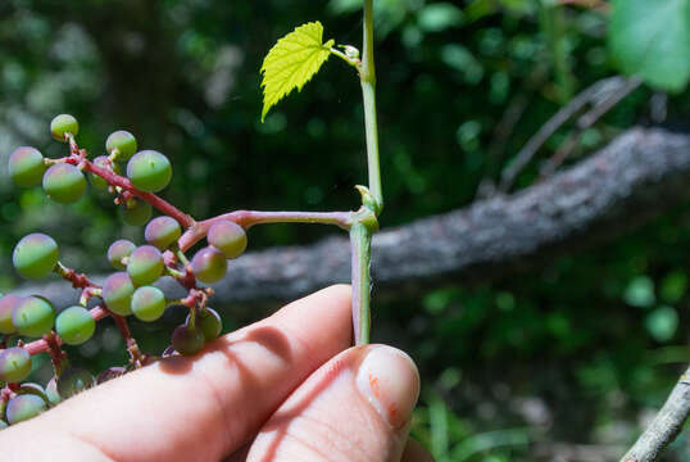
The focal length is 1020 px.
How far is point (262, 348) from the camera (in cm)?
22.6
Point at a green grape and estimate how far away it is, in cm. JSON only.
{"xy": [35, 256], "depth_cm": 18.7}
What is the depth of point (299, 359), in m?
0.235
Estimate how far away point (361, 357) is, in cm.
21.6
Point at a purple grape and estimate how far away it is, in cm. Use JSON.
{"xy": [118, 293], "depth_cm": 18.6}
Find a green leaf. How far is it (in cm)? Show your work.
Location: (293, 63)
Edge pixels: (262, 121), (322, 26)
Apparent span = √((322 − 262)² + (121 − 26)²) = 112 px
Actual span ≈ 2.4 cm
Distance = focal length × actual span ÷ apparent span = 1020 × 2.4 ÷ 112 = 21.9 cm
